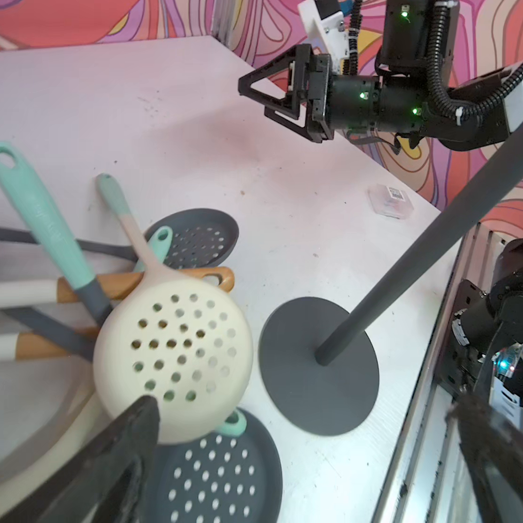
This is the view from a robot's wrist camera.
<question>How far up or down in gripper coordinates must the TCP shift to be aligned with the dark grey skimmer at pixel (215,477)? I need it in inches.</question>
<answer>7.2 in down</answer>
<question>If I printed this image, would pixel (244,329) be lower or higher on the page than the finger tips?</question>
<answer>higher</answer>
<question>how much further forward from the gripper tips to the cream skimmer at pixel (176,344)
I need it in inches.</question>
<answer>3.6 in</answer>
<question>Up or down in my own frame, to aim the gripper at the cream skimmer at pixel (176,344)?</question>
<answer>down</answer>
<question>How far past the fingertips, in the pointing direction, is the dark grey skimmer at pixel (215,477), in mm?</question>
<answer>80 mm</answer>
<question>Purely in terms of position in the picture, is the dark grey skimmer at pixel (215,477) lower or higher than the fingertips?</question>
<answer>lower</answer>
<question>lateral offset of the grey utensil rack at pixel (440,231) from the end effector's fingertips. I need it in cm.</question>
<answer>8.2 cm to the right</answer>
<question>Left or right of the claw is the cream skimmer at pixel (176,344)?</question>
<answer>left</answer>
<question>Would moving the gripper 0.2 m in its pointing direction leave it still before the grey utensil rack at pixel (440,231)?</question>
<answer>no</answer>
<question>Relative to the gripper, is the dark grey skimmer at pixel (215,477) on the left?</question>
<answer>yes</answer>
